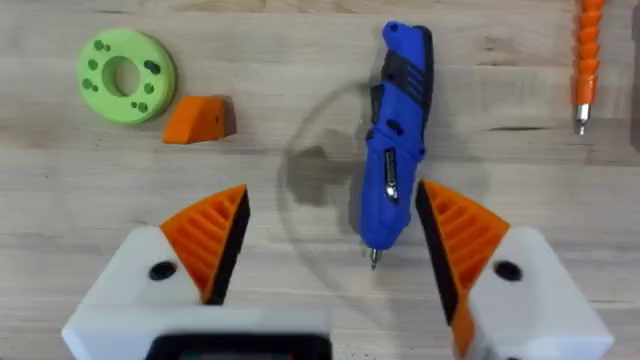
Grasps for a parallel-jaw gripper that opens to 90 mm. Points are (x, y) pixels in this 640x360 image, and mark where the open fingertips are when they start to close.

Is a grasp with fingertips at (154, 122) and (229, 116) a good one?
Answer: Yes

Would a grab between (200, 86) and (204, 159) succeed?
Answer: Yes

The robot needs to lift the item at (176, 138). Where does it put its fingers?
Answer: [[192, 153], [194, 90]]

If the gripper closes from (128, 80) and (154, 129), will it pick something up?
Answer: Yes

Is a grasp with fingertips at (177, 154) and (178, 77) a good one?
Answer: No

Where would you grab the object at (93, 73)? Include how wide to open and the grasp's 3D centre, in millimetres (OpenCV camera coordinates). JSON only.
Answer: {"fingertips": [[126, 132], [131, 82]], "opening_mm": 50, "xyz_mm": [-195, -67, 364]}

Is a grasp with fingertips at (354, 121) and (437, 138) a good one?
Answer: Yes

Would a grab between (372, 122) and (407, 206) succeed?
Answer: No

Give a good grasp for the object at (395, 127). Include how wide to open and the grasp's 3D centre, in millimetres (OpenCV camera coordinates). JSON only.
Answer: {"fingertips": [[353, 137], [435, 143]], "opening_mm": 77, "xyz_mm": [66, -33, 346]}

